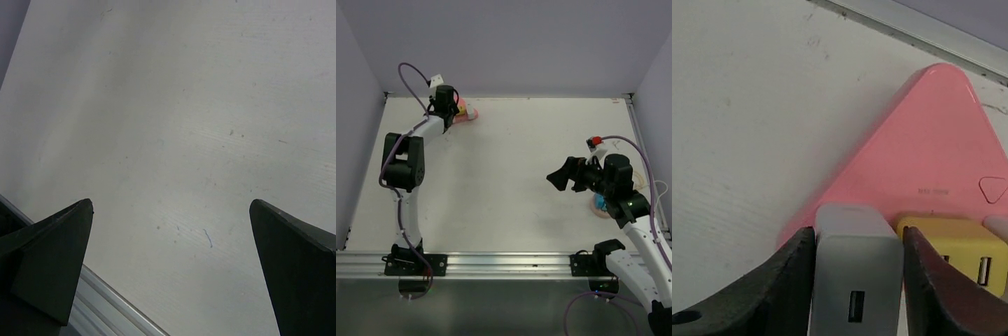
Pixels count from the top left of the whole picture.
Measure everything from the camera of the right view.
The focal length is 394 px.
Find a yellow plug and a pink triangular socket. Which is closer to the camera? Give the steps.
Yellow plug: pixel (952, 248), depth ≈ 15.9 cm
Pink triangular socket: pixel (932, 142), depth ≈ 20.6 cm
Depths: 15.9 < 20.6
Closer to the camera: yellow plug
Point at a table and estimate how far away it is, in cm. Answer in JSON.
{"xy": [685, 127], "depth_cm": 21.7}
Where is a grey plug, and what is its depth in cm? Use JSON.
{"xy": [854, 303], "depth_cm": 13.0}
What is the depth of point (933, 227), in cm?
17.5
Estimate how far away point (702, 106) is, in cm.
22.2
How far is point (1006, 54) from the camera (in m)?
0.275
